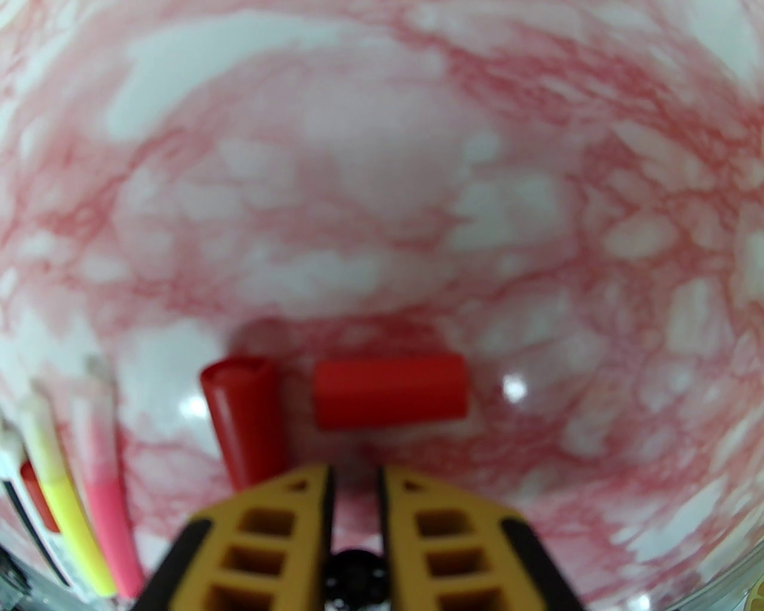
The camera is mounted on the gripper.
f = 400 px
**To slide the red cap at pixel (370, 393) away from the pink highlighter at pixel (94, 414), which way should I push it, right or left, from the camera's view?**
right

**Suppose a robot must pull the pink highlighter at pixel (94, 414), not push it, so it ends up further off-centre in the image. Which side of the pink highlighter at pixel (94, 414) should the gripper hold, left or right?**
left

